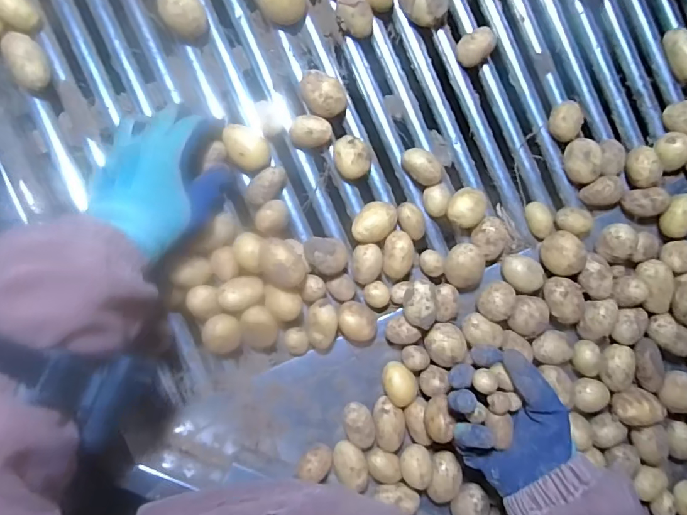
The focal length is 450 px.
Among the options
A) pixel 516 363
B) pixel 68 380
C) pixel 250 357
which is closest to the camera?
pixel 68 380

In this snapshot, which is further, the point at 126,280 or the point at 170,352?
the point at 170,352

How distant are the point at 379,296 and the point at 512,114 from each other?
9.42 inches

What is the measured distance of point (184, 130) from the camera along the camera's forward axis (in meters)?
0.402

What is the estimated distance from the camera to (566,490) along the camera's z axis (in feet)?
1.218

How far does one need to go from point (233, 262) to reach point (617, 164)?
1.308ft

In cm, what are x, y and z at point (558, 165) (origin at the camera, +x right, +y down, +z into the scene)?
(23.2, -9.9, 46.7)

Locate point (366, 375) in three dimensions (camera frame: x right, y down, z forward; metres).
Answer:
(0.025, 0.120, 0.480)

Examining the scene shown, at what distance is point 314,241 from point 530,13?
1.103 feet

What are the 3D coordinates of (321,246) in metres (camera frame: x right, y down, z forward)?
(-0.020, -0.011, 0.432)

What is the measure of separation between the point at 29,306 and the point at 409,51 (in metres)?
0.395

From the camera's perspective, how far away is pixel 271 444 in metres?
0.483

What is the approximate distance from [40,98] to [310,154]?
10.63 inches

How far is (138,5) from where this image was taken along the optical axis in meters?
0.452

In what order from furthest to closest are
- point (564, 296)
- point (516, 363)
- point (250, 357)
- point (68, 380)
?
point (250, 357), point (564, 296), point (516, 363), point (68, 380)

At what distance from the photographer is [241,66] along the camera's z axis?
46.2cm

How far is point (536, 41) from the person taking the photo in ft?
1.509

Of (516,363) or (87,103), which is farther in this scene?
(87,103)

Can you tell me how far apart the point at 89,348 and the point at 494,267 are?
0.359 meters

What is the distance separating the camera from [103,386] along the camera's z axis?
0.347 m

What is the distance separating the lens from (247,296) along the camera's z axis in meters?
0.442

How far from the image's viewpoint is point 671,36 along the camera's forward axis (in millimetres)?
442

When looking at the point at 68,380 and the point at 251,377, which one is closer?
the point at 68,380
